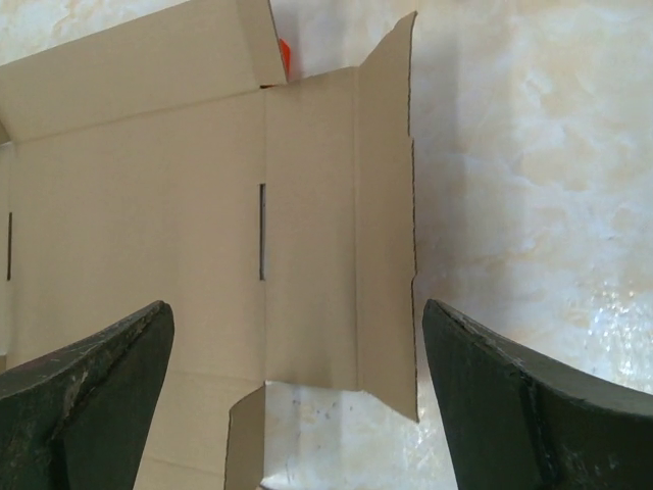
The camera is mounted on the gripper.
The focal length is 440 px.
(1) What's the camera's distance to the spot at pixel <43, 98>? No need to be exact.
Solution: 0.34 meters
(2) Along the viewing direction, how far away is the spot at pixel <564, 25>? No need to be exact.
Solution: 0.22 meters
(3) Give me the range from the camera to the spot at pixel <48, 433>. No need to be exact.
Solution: 0.07 meters
